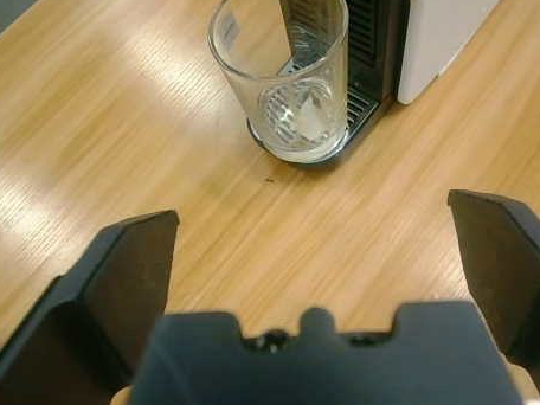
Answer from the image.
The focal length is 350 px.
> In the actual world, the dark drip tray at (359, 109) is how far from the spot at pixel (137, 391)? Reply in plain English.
Straight-line distance, the dark drip tray at (359, 109) to the spot at pixel (137, 391): 24.3 cm.
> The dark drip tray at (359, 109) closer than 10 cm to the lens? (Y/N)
N.
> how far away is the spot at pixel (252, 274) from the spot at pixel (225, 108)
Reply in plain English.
The 3D distance between the spot at pixel (225, 108) and the spot at pixel (252, 274) comes to 14.9 cm.
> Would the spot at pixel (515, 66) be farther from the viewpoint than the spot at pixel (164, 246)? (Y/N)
Y.
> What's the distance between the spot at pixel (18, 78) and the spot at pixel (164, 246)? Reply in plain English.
The Euclidean distance from the spot at pixel (18, 78) to the spot at pixel (164, 246) measures 38.0 cm.
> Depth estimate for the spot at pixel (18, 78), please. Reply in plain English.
The spot at pixel (18, 78) has a depth from the camera of 39.4 cm.
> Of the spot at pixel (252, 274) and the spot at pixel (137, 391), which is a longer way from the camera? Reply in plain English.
Between the spot at pixel (252, 274) and the spot at pixel (137, 391), the object deeper in the scene is the spot at pixel (252, 274).
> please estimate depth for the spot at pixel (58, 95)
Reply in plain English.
The z-distance from the camera to the spot at pixel (58, 95) is 37.0 cm.
